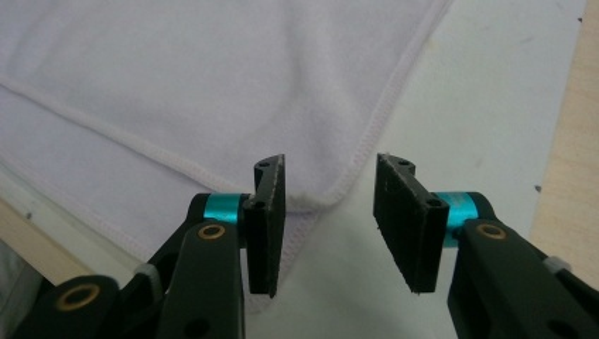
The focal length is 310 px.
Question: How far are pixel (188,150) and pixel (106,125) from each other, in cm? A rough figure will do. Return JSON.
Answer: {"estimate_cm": 6}

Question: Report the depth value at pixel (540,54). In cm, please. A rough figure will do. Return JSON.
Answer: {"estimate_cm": 17}

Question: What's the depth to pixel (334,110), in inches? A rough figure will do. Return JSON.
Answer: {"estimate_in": 6}

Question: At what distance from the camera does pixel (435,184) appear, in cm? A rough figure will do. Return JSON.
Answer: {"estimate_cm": 13}

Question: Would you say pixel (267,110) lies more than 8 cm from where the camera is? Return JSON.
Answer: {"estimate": true}

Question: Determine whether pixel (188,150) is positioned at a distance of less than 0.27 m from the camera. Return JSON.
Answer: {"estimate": true}

